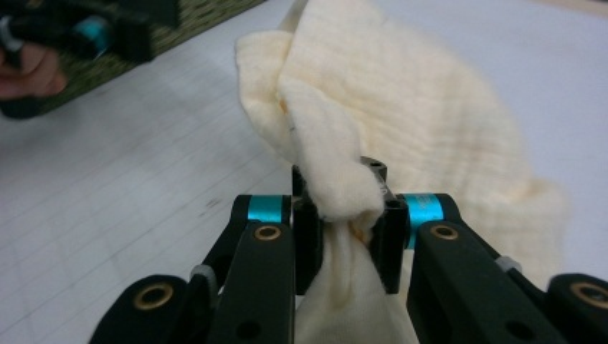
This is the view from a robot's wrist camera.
<question>How distant is the surface at (577, 245) from the surface at (222, 215)?
1: 19 cm
2: 10 cm</question>
<answer>1</answer>
<question>Quick one: the surface at (597, 162) nearer the lens than the surface at (577, 245)?
1: Yes
2: No</question>
<answer>2</answer>
<question>Can you tell me which is farther away, the surface at (208, 297) or the surface at (403, 217)?
1: the surface at (403, 217)
2: the surface at (208, 297)</question>
<answer>1</answer>
